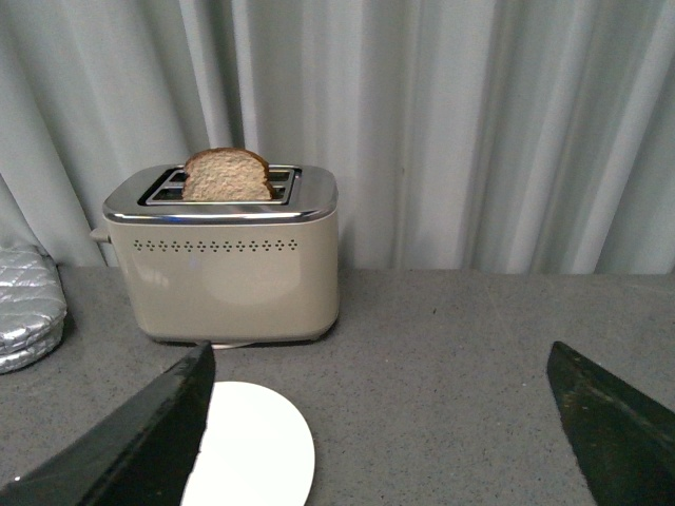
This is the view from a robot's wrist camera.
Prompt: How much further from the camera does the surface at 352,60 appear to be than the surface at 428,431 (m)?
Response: 0.114

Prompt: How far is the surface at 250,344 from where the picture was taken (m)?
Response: 0.516

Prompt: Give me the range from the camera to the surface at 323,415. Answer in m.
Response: 0.426

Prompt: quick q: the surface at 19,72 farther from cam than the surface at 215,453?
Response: Yep.

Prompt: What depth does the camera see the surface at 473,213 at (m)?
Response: 0.639

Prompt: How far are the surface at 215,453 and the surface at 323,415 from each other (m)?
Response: 0.108

